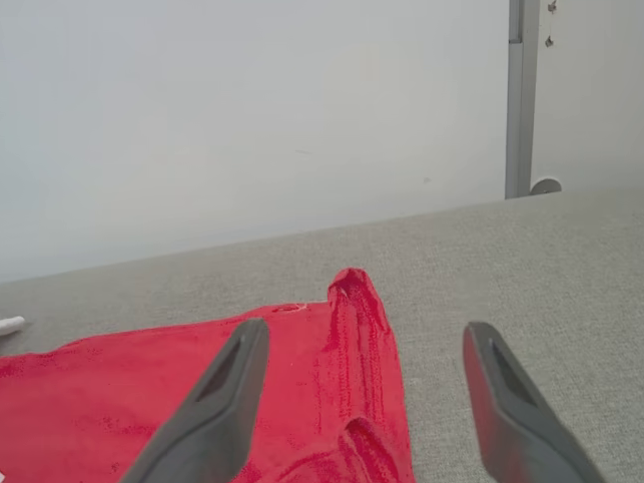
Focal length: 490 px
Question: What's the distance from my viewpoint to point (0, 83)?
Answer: The camera is 56.3 cm from point (0, 83).

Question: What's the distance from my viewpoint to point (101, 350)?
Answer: The camera is 33.2 cm from point (101, 350).

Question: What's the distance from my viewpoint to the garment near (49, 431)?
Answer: The camera is 28.1 cm from the garment near (49, 431).

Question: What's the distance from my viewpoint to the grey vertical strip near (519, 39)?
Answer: The camera is 56.0 cm from the grey vertical strip near (519, 39).

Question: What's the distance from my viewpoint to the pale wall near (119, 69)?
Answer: The camera is 55.6 cm from the pale wall near (119, 69).

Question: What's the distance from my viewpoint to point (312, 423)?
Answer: The camera is 24.8 cm from point (312, 423).

